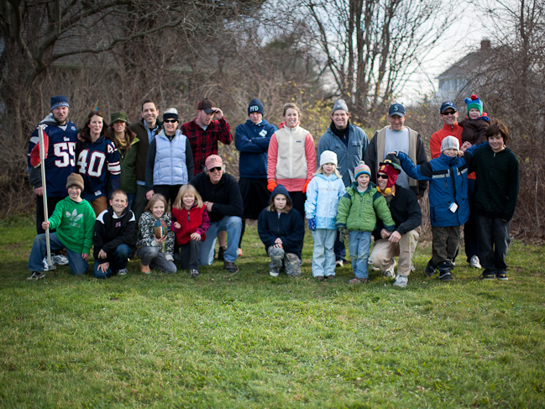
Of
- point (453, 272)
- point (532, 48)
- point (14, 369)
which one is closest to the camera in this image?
point (14, 369)

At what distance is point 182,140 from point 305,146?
5.84 feet

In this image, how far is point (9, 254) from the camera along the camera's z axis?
24.9 ft

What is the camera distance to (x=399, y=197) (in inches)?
231

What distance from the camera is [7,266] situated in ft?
22.6

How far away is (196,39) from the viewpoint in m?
12.1

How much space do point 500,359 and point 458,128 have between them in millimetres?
3742

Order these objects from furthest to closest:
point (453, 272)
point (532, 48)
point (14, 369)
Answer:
point (532, 48)
point (453, 272)
point (14, 369)

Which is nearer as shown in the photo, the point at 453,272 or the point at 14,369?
the point at 14,369

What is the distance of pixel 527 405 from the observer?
295 cm

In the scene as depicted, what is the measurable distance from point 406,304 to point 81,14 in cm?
960

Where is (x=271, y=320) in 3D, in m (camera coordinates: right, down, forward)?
(-0.01, 1.11, 4.49)

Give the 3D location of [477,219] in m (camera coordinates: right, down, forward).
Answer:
(2.58, 0.19, 5.86)

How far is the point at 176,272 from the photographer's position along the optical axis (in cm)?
644

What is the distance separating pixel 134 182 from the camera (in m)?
7.19

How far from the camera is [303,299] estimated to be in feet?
16.8

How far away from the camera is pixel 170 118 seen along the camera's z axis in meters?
6.73

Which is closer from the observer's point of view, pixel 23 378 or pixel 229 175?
pixel 23 378

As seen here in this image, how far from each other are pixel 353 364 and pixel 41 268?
177 inches

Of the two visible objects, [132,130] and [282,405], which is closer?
[282,405]

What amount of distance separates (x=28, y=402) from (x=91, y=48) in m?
10.4

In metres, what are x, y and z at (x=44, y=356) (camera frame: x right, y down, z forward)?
(-1.78, 1.19, 3.74)

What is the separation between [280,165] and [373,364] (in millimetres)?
3591
